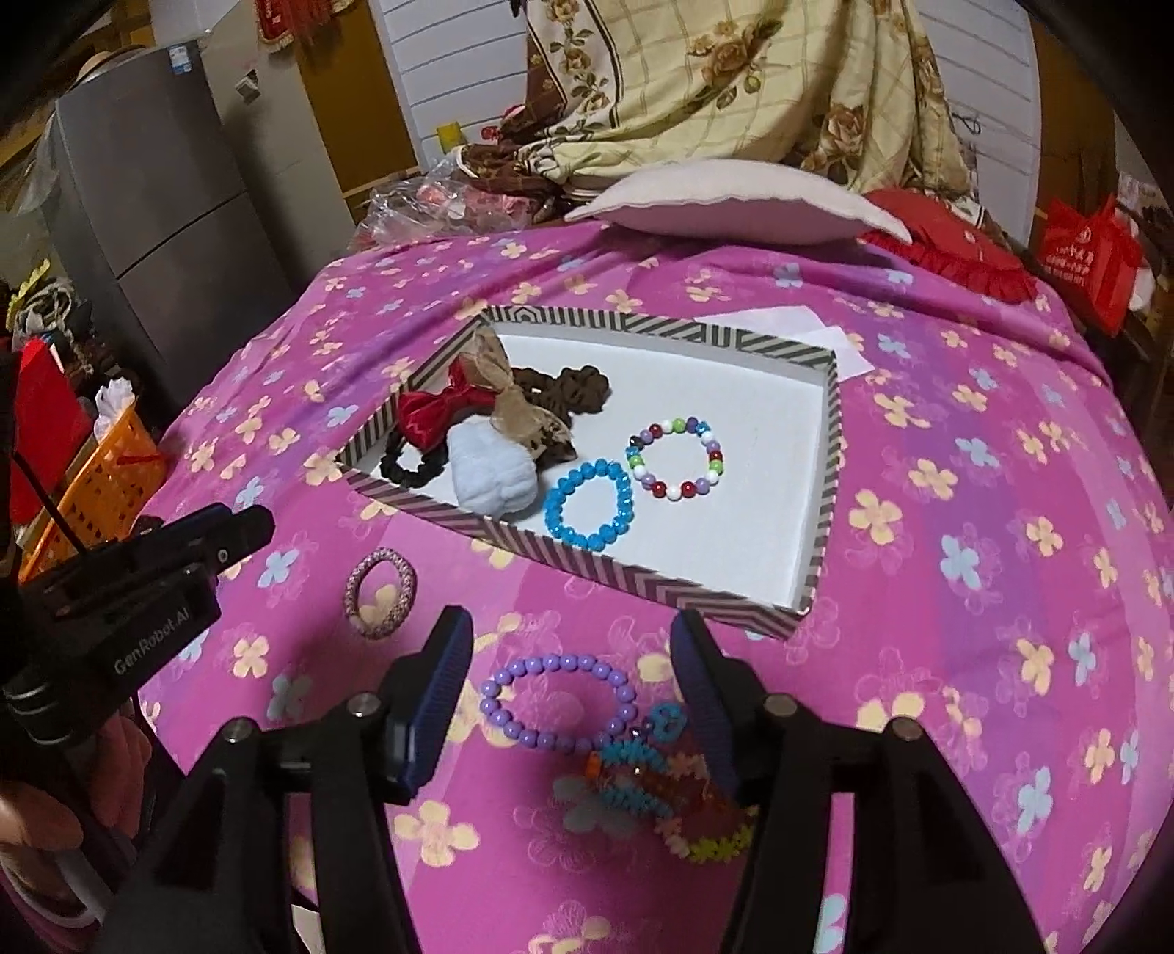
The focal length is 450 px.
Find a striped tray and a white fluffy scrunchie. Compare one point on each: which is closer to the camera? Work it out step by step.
Striped tray: pixel (727, 607), depth ≈ 20.3 cm
White fluffy scrunchie: pixel (495, 478), depth ≈ 25.5 cm
Compare the depths: 20.3 < 25.5
Closer to the camera: striped tray
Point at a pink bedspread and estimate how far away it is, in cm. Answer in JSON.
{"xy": [943, 624], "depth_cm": 18.4}
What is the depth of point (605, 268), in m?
0.493
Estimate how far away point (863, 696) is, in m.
0.176
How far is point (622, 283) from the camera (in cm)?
46.6
